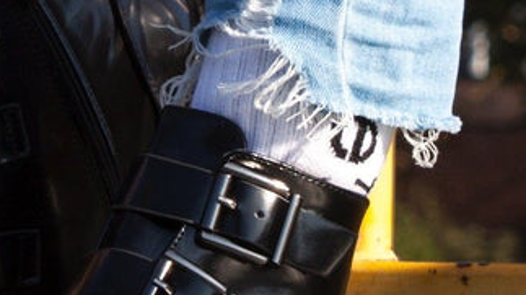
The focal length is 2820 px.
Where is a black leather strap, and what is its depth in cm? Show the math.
Pixel: (240, 212)
Edges: (135, 176), (347, 250)
Apparent span = √((347 - 135)² + (250 - 176)²) = 225 px
Real span ≈ 9.9 cm
Depth = focal length × real span / apparent span = 2820 × 9.9 / 225 = 124.1 cm
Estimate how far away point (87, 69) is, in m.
1.356
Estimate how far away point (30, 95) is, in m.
1.330
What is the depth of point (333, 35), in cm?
124.4
